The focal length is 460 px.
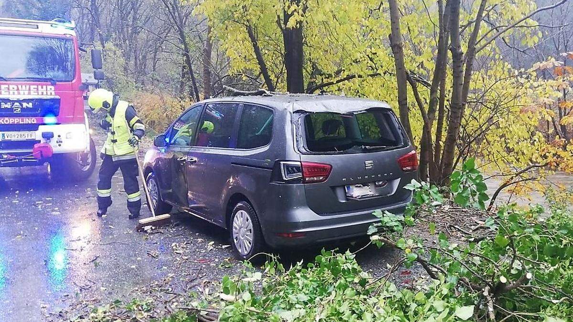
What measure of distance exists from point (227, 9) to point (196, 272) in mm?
6636

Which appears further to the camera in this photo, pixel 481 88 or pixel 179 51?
pixel 179 51

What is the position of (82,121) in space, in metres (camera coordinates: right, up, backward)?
(-4.01, 0.78, -9.12)

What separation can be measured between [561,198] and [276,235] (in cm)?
820

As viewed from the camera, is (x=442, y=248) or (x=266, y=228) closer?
(x=442, y=248)

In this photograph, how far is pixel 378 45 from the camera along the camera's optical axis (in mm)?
9320

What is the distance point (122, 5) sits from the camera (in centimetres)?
2664

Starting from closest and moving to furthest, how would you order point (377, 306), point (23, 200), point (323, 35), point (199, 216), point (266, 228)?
point (377, 306) → point (266, 228) → point (199, 216) → point (23, 200) → point (323, 35)

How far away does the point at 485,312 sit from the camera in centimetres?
234

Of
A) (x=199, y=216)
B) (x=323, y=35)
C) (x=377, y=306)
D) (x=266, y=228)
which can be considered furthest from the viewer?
(x=323, y=35)

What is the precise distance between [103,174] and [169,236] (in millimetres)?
1621

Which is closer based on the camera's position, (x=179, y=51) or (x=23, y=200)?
(x=23, y=200)

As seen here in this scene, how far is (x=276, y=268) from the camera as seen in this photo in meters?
4.56

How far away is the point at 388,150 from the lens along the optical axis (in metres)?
4.73

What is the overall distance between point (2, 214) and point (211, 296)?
5116 millimetres

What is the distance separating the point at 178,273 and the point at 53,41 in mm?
6633

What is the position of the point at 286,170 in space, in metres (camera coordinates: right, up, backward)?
(0.00, -0.08, -4.27)

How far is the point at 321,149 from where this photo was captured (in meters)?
4.45

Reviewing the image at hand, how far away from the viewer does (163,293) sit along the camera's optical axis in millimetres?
4098

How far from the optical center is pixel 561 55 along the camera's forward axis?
10.2 meters

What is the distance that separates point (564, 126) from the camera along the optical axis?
17328 millimetres

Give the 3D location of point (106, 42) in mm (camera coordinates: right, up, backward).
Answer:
(-10454, 6895, -26875)

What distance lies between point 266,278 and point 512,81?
911 cm
